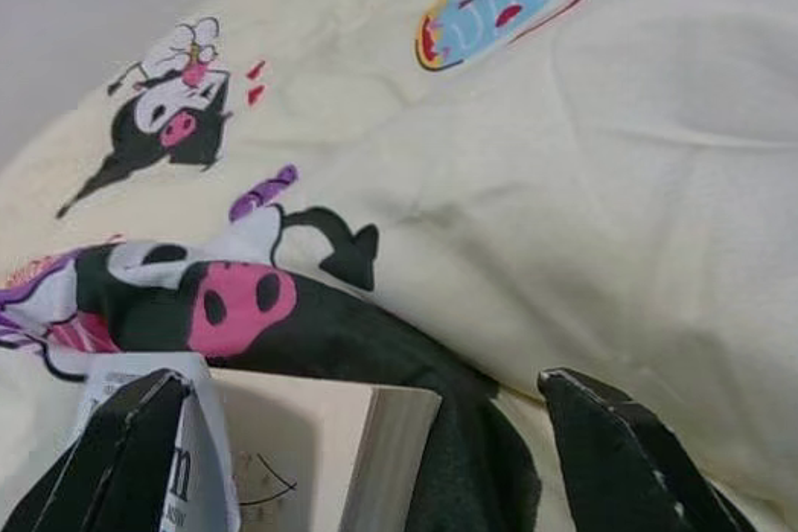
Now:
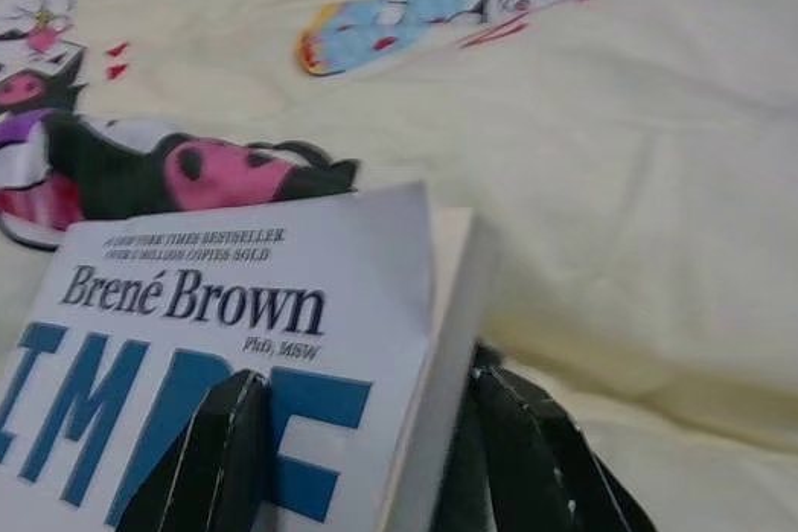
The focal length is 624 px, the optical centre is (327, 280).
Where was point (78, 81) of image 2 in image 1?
[224, 111]
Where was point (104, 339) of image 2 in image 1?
hidden
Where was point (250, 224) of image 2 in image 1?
hidden
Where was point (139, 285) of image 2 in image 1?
hidden
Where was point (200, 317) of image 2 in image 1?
hidden
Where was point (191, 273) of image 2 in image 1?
hidden
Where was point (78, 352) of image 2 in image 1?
hidden
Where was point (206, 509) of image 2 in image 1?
on the gripper
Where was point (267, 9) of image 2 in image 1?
out of view
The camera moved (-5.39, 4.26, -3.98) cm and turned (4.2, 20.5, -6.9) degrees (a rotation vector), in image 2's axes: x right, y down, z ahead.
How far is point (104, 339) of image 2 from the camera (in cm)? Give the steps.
Same point in image 1: hidden, so can't triangulate
Estimated depth ≈ 16.0 cm
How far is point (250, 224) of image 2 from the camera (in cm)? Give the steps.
Same point in image 1: hidden, so can't triangulate
Estimated depth ≈ 14.3 cm
